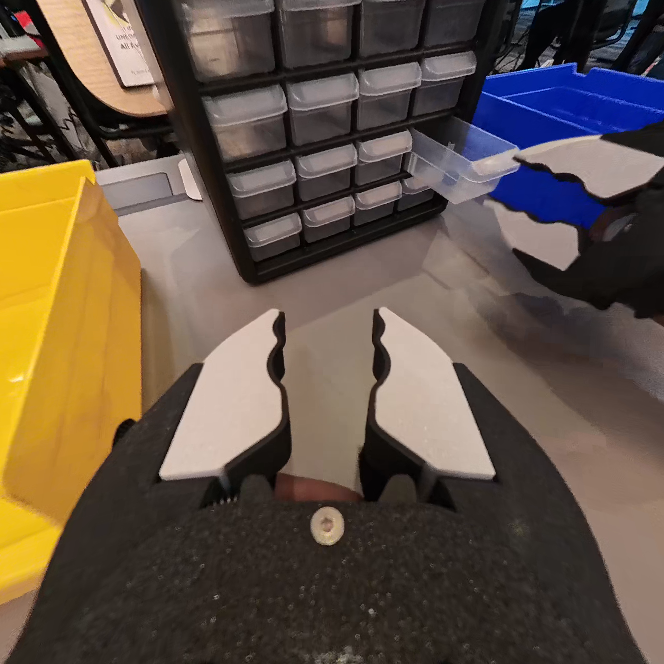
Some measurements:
In this photo, does the surface at (571, 58) lie less than 5 metres from the point the shot was taken from? Answer yes or no.
yes

Camera distance of the surface at (415, 304)?
0.271 metres

Along the viewing direction, how far away is the surface at (151, 321)?
0.268 metres

Could you estimate how far the surface at (324, 618) is from the camera?
0.039 metres

Quick one: the surface at (393, 26) or the surface at (542, 140), which is farther out from the camera?
the surface at (542, 140)

how far away is the surface at (478, 406) from the camera in this shot
0.076 metres

